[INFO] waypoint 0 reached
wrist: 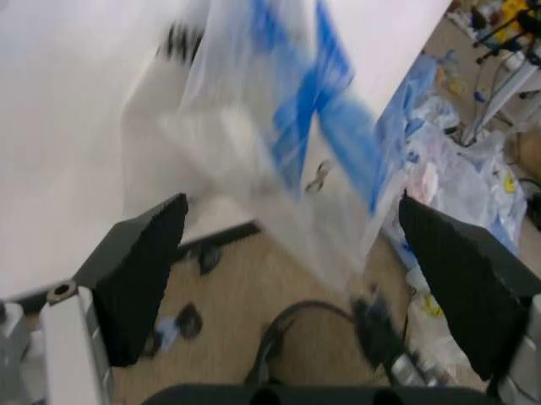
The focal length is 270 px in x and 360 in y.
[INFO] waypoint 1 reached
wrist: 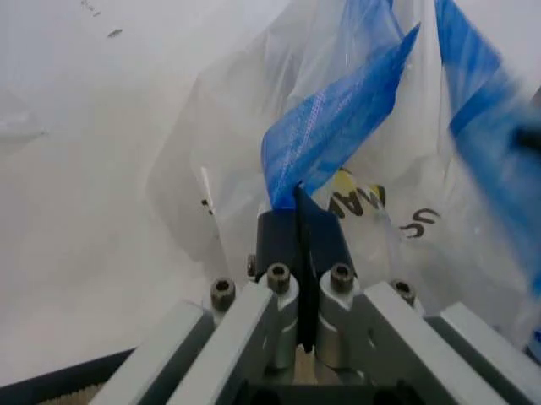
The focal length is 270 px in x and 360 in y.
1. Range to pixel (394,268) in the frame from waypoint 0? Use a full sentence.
As far as I can tell, pixel (394,268) in the frame from waypoint 0 is 90.4cm from the camera.
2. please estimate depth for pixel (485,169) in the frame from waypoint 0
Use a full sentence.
Relative to the camera, pixel (485,169) in the frame from waypoint 0 sits at a depth of 97.5cm.
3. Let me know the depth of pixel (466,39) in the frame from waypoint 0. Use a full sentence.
Seen from the camera, pixel (466,39) in the frame from waypoint 0 lies at a depth of 235.9cm.
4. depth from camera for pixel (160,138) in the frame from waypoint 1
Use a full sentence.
From the lens, pixel (160,138) in the frame from waypoint 1 is about 28.6cm away.
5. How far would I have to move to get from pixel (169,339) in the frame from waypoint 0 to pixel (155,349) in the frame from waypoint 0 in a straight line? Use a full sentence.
The distance separating pixel (169,339) in the frame from waypoint 0 and pixel (155,349) in the frame from waypoint 0 is roughly 3.0cm.
